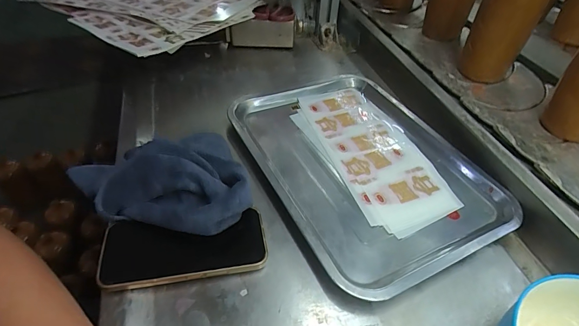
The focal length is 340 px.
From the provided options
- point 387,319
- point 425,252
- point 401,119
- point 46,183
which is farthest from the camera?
point 46,183

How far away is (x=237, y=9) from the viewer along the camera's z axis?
2.146ft

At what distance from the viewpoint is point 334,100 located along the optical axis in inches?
22.43

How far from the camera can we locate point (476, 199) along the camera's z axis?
43.8 centimetres

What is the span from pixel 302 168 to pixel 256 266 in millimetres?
153

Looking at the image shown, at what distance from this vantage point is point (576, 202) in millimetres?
395

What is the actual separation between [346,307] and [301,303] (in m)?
0.043

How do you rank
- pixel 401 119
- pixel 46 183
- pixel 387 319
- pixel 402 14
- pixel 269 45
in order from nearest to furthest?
pixel 387 319, pixel 401 119, pixel 269 45, pixel 402 14, pixel 46 183

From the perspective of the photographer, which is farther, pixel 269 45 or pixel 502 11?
pixel 269 45

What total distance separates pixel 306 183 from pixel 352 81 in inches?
9.95

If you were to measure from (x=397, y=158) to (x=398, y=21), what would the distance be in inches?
17.67

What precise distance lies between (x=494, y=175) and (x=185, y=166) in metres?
0.382

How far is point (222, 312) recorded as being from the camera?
311 mm

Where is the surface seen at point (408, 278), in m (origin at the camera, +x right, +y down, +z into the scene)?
(0.115, 0.111, 0.331)

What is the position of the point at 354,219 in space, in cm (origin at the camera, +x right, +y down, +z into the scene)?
(7.6, 6.6, 40.0)

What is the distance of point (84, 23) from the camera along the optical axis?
1.841 feet

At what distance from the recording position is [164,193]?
35.5 centimetres

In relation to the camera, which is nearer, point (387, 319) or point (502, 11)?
point (387, 319)

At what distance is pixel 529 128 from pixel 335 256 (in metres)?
0.370

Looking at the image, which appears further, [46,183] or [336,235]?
[46,183]

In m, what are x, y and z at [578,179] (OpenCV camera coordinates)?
(0.364, 0.021, 0.429)

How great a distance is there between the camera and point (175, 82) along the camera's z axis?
62.7 centimetres

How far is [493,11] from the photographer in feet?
1.773
